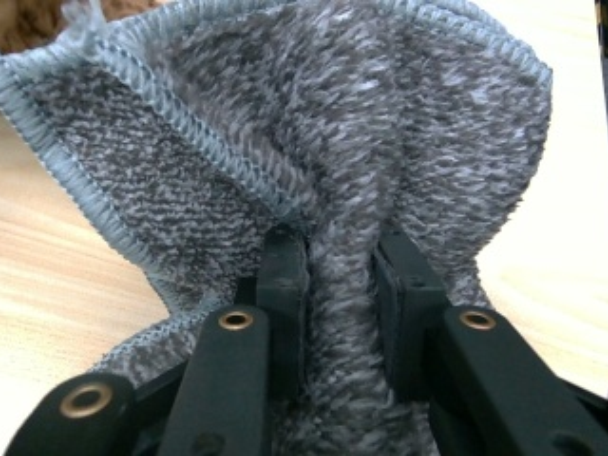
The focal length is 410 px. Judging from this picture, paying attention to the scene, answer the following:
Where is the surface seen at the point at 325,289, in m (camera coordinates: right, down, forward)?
(0.005, 0.013, 0.088)

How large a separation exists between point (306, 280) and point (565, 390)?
0.147ft

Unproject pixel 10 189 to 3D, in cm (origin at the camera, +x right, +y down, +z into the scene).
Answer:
(-13.4, -1.8, 18.4)

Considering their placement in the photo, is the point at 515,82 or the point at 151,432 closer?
the point at 151,432

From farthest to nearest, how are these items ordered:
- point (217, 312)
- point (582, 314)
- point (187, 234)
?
point (582, 314) > point (187, 234) > point (217, 312)

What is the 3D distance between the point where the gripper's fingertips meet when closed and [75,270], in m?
0.12

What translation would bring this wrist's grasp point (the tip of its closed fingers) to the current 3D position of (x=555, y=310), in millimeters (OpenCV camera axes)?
(104, 30, 70)

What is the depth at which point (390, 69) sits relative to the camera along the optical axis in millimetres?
90

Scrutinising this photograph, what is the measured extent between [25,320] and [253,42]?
14.7cm

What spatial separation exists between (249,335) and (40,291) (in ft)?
0.47

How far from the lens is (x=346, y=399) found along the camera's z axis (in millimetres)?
83

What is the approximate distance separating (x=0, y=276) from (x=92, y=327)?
0.152ft

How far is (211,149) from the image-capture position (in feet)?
0.29

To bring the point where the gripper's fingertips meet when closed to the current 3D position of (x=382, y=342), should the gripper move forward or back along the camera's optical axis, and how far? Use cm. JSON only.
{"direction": "back", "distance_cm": 2.8}

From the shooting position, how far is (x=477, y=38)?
95 mm

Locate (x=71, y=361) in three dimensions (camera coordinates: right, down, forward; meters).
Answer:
(-0.091, 0.052, 0.158)

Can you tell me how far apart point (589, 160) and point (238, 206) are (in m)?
0.20

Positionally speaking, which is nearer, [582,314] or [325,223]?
[325,223]

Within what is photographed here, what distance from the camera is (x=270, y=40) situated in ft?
0.29

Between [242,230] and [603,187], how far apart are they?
0.657 ft

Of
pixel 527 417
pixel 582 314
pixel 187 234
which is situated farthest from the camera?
pixel 582 314

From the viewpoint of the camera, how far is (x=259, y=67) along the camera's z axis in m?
0.09

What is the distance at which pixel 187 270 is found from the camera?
10.0 centimetres

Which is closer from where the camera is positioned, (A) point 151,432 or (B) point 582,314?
(A) point 151,432

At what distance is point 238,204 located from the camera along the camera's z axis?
0.09 m

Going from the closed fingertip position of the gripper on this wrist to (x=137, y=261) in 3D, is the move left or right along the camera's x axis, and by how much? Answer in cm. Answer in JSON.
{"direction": "left", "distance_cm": 4.5}

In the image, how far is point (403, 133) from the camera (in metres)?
0.10
